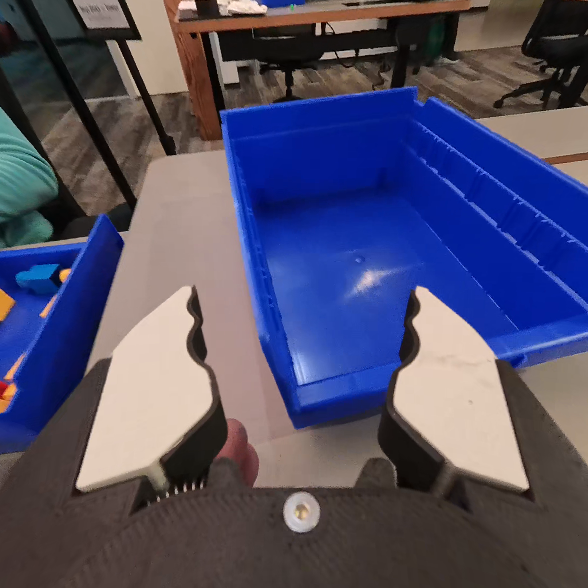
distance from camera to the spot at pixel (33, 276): 43 centimeters
